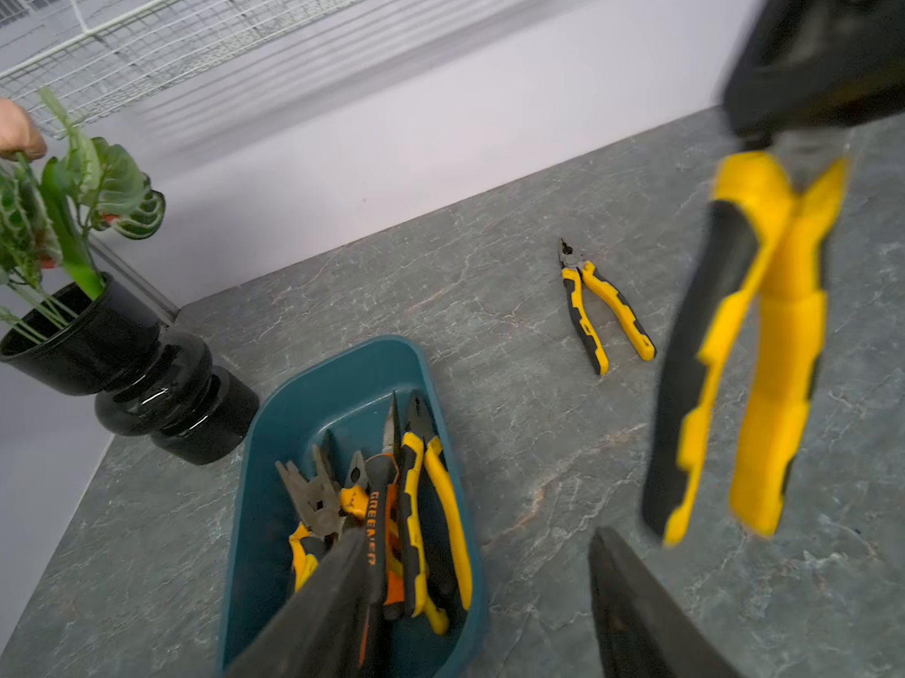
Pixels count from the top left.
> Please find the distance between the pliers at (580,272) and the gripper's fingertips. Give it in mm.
343mm
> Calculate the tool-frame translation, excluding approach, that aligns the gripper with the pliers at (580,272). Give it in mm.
right 115mm and down 38mm
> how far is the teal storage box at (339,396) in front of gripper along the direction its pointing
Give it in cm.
24.7cm
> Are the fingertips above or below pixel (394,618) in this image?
above
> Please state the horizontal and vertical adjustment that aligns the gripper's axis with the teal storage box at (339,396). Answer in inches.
left 5.1in and down 5.3in
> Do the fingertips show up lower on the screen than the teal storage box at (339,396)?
yes
